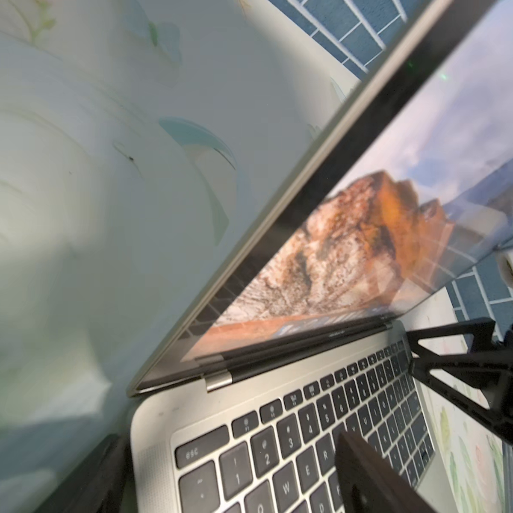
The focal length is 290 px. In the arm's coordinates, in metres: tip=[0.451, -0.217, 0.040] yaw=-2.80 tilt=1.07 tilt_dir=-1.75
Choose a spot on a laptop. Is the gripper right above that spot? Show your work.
Laptop: at (279, 366)
Where the gripper would land: (201, 434)
Gap right in the image ≈ 0.051 m
Gap up in the image ≈ 0.027 m
Image right, in the arm's axes = (cos(yaw), sin(yaw)) = (cos(-2.80), sin(-2.80)) = (-0.942, -0.335)
Image up, in the arm's axes = (-sin(yaw), cos(yaw)) = (0.335, -0.942)
Move = gap right × image right + gap up × image up = 0.051 × (-0.942, -0.335) + 0.027 × (0.335, -0.942) = (-0.039, -0.043) m
New position = tip + move = (0.451, -0.217) + (-0.039, -0.043) = (0.412, -0.260) m
Length of the move = √((-0.039)² + (-0.043)²) = 0.058 m
Lined up (within 0.02 m)? 0.058 ≥ 0.02, so no
